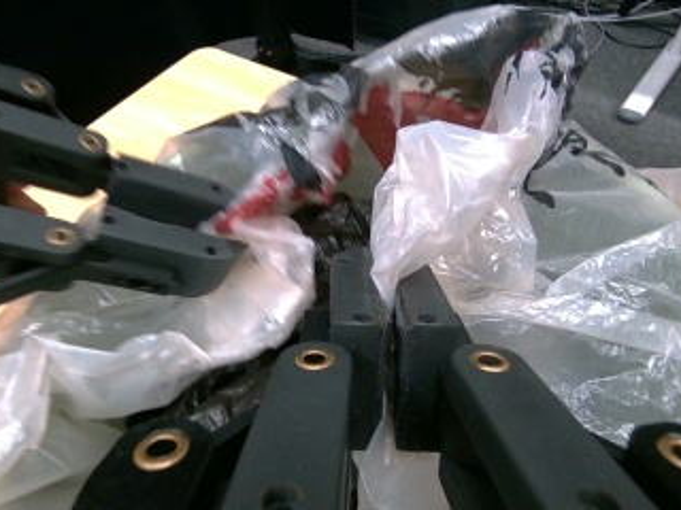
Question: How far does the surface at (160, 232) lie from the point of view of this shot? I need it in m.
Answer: 0.10 metres

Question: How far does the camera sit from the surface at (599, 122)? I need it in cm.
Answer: 131 centimetres

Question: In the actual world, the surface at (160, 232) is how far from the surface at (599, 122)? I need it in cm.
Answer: 149 centimetres

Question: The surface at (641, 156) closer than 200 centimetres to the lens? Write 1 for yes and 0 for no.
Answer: 1

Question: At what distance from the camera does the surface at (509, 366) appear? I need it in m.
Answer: 0.07 metres

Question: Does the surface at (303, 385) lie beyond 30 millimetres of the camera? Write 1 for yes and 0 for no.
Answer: 1

